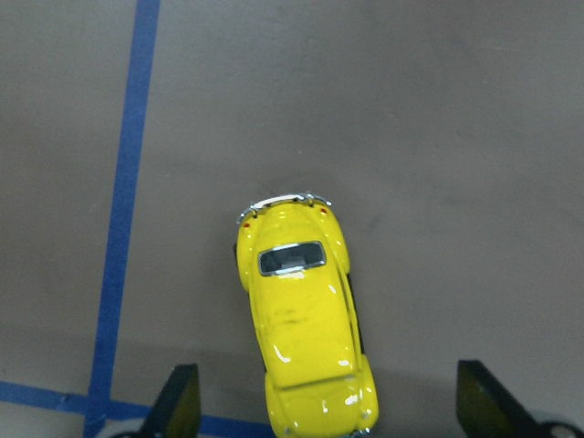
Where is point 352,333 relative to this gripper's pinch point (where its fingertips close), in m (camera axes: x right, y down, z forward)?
(0.011, -0.013, 0.008)

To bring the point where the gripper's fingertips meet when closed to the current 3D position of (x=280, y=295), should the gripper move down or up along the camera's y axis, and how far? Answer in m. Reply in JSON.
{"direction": "up", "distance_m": 0.030}

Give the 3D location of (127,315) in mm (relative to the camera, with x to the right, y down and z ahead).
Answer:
(-80, 46, 197)

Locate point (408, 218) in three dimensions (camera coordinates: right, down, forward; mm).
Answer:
(51, 1, 194)

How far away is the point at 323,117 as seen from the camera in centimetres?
19.0

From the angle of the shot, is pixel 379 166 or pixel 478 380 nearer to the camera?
pixel 478 380

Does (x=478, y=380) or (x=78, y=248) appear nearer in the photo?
(x=478, y=380)

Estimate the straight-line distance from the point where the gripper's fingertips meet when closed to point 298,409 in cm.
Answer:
1.9

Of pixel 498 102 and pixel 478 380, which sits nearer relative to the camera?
pixel 478 380

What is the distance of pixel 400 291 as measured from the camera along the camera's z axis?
7.75 inches

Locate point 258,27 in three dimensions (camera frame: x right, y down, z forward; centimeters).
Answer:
(-1.7, -8.3, 18.6)

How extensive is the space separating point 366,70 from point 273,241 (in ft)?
0.288

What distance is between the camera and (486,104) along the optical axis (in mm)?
190

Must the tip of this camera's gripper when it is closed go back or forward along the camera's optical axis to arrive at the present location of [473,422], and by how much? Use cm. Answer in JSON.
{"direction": "back", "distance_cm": 2.7}

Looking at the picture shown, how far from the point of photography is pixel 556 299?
198mm

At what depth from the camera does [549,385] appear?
0.201 metres

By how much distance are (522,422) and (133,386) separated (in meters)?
0.166

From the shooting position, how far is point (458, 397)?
145 millimetres

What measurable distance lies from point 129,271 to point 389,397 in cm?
13.6

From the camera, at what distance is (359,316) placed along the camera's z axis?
19.8cm

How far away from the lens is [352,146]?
19.1 centimetres

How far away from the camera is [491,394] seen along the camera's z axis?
0.396 ft

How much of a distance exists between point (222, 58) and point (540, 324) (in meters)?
0.192

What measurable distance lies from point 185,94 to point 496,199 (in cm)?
14.9

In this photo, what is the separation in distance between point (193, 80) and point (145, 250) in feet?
0.263
